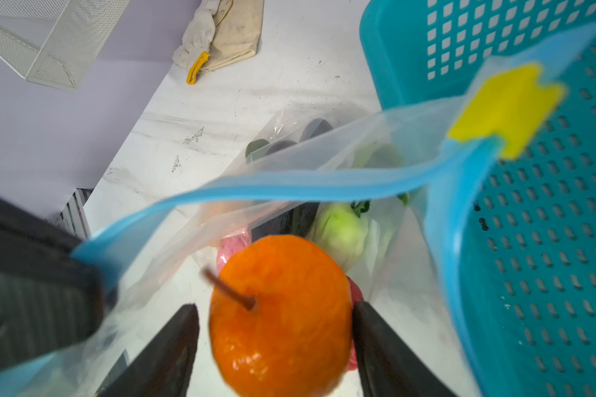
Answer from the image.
(1) Suppose a fan blew on the teal perforated basket at pixel (536,251) from the side that faces the centre of the picture. Which way would it get pushed, left or right?
Solution: right
(2) If I add a logo on one half, which half keeps it off the part of the teal perforated basket at pixel (536,251), left or right?
Solution: left
